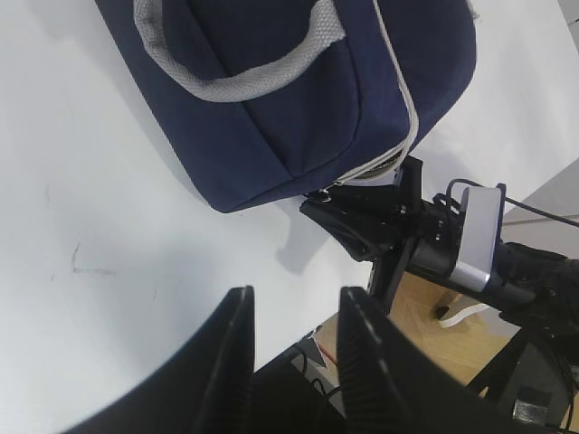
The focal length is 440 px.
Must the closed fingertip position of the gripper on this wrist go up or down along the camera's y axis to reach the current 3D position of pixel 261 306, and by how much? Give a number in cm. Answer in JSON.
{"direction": "down", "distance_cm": 6.2}

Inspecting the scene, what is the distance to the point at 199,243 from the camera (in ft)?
1.252

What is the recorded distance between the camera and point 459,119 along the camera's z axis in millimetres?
557

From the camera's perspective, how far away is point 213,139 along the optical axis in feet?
0.978

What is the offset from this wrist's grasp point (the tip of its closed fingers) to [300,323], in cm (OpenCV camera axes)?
(0.8, 8.1, 29.5)

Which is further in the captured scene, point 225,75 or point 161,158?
point 161,158

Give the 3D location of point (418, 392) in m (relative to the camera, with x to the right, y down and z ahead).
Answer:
(0.020, 0.030, 0.071)

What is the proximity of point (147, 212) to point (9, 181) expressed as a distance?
0.319 feet

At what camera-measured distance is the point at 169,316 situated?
0.362m

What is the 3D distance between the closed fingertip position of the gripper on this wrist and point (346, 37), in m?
0.119

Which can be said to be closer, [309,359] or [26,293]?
[26,293]

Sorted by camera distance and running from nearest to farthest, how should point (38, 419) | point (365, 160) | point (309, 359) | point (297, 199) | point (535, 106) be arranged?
point (365, 160), point (38, 419), point (297, 199), point (535, 106), point (309, 359)

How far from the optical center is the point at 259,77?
0.687 ft

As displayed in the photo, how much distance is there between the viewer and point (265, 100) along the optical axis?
239mm

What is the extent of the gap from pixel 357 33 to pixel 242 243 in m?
0.250

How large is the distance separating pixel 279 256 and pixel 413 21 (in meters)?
0.242

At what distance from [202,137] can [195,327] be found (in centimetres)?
16.1

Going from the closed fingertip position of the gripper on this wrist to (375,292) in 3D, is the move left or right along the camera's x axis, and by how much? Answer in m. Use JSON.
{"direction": "right", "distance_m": 0.060}

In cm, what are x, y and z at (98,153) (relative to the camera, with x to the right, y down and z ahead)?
(-15.2, -3.9, 35.5)

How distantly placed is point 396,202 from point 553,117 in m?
0.458

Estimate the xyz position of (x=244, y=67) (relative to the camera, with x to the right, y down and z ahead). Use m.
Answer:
(-0.024, -0.073, 0.242)

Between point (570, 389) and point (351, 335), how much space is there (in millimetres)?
565

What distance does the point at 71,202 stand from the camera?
34.0cm

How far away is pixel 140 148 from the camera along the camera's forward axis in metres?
0.370

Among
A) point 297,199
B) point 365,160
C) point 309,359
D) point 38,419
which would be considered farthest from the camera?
point 309,359

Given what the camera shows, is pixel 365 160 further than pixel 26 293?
No

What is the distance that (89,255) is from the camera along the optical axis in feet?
1.117
